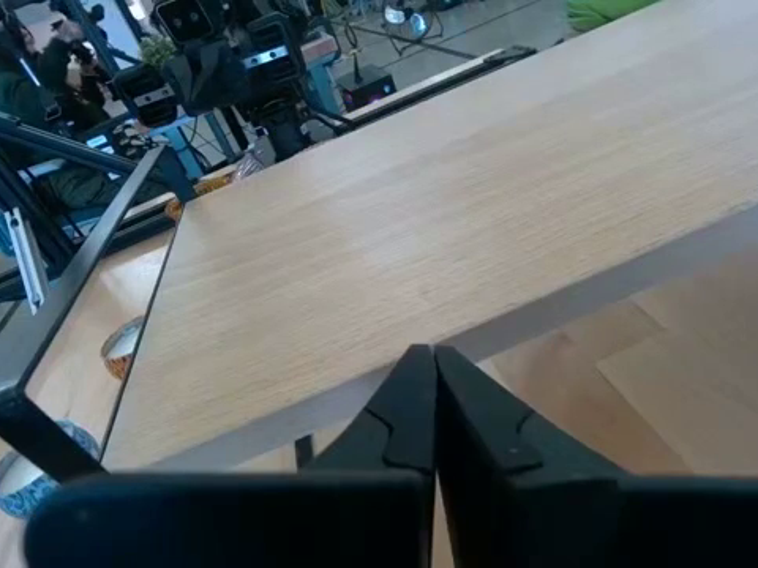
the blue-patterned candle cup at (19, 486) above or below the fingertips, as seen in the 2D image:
below
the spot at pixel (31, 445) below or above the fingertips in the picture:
below
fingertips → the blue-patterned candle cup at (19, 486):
342 millimeters
